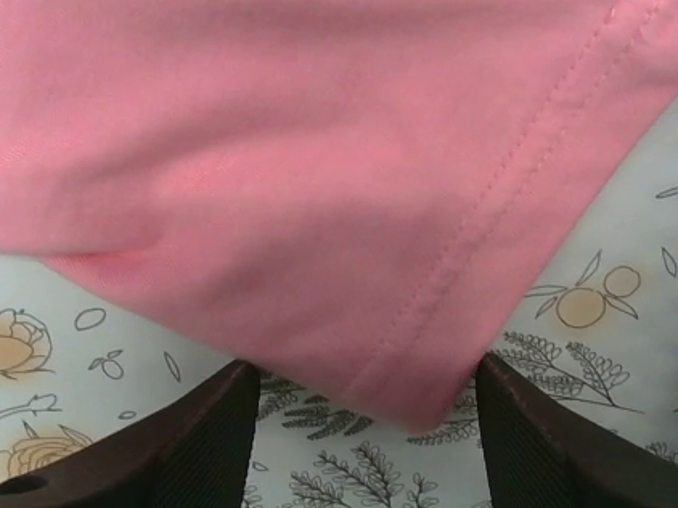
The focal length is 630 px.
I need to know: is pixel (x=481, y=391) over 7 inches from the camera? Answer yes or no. No.
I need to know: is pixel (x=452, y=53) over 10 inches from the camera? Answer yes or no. No.
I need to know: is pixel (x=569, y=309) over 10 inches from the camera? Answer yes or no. No.
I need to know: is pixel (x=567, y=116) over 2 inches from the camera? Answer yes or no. Yes.
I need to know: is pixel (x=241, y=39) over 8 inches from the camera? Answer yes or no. No.
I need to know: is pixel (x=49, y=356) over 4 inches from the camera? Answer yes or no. Yes.
